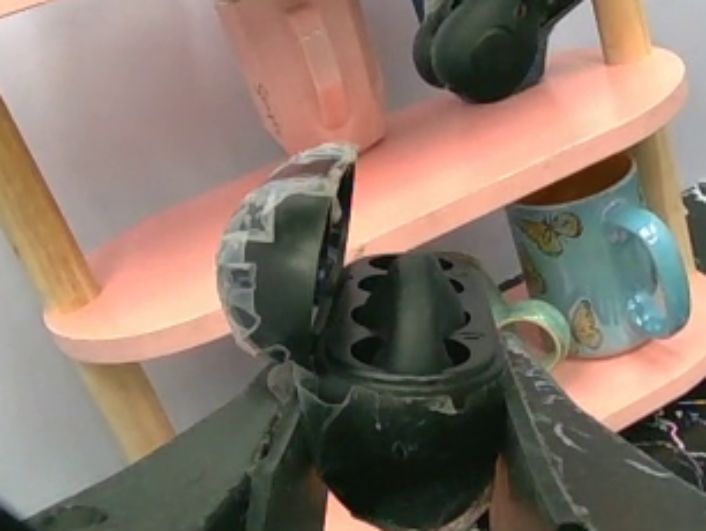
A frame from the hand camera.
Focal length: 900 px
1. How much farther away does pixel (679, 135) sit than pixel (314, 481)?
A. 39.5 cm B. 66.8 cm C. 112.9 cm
B.
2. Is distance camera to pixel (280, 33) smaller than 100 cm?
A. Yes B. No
A.
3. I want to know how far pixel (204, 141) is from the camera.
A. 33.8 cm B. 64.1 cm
B.
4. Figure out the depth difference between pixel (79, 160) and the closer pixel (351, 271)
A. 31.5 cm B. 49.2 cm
B.
